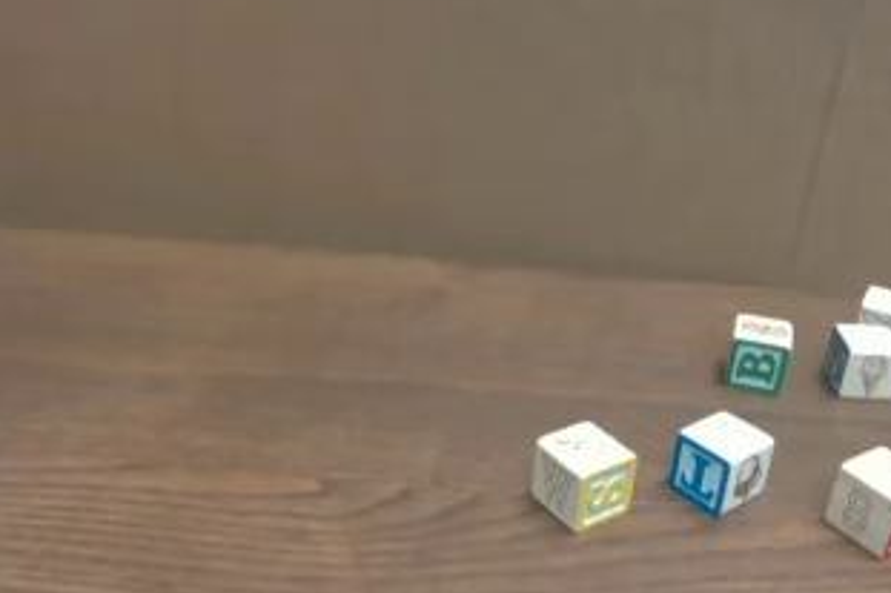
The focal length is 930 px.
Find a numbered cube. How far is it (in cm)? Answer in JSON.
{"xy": [585, 476], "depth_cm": 37.2}
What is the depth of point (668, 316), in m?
0.569
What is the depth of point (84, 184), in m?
0.650
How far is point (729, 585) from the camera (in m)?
0.362
